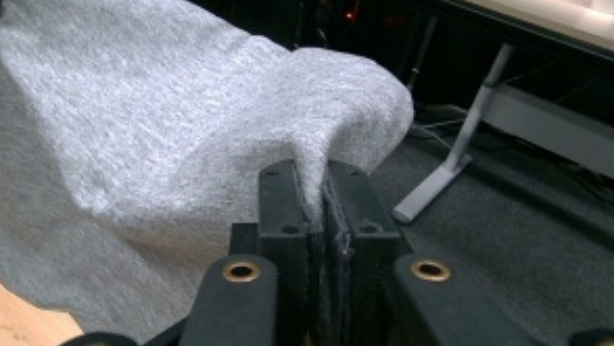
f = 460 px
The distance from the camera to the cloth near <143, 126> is 17.7 cm.
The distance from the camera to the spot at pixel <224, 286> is 6.6 cm.
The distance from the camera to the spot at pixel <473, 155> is 182.7 cm.
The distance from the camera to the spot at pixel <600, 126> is 138.4 cm.
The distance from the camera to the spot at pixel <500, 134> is 193.7 cm.
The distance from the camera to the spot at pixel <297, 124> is 13.1 cm.
